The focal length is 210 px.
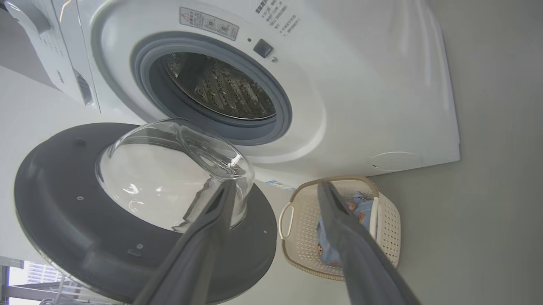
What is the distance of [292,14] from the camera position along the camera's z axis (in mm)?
229

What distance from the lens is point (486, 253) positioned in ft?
1.161

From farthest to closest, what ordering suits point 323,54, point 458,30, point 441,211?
point 458,30 → point 441,211 → point 323,54

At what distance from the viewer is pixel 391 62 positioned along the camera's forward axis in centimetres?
30.0

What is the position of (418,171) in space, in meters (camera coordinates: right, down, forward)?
(0.365, 0.007, 0.507)

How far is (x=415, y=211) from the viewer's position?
480 mm

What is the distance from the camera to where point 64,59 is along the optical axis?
0.407m

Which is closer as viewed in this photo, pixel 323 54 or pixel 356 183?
pixel 323 54

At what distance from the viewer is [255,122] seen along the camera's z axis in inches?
23.82

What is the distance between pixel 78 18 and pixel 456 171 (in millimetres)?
750

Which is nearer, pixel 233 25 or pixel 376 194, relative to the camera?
pixel 233 25

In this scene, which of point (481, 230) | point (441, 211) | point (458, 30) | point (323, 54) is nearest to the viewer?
point (323, 54)

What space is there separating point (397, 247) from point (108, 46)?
702 mm

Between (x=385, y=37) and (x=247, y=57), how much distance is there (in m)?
0.209

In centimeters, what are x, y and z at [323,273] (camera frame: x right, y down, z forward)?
(12.2, 24.1, 47.9)

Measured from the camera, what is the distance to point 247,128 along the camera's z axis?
0.606 m

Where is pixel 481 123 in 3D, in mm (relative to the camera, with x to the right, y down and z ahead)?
(459, -98, 433)

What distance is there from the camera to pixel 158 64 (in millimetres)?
451

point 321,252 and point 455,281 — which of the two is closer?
point 455,281

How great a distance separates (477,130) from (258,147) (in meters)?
0.516

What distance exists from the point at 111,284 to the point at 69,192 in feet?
0.454

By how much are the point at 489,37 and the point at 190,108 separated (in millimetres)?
780

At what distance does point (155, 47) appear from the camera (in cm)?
34.1
